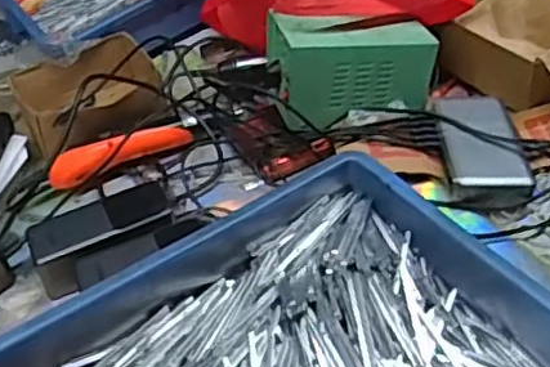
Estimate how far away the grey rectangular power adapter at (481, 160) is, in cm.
74.0
